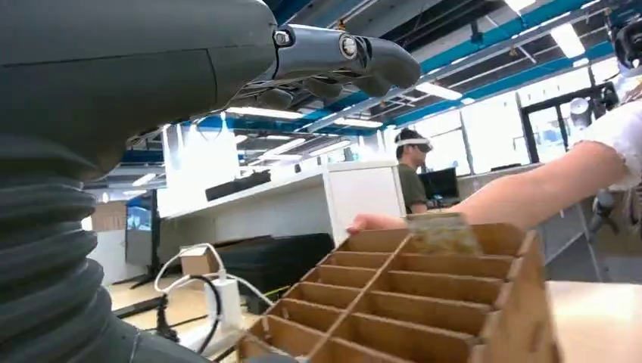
From the viewpoint of this photo, pixel x=274, y=255 is 27.3 inches away.
